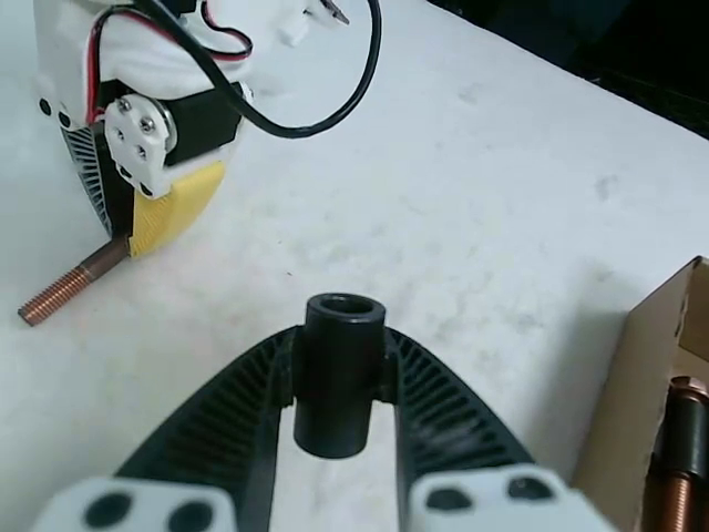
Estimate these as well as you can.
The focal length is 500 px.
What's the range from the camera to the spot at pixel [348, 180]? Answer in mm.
The spot at pixel [348, 180] sits about 288mm away.

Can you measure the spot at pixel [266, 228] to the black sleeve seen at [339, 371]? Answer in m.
That's roughly 0.149m.

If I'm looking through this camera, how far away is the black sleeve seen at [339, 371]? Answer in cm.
Somewhere near 11.9cm.

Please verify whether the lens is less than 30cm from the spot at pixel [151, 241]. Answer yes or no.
yes

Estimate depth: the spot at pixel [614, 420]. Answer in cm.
Around 21.2cm.

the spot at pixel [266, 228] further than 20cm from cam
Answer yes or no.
yes

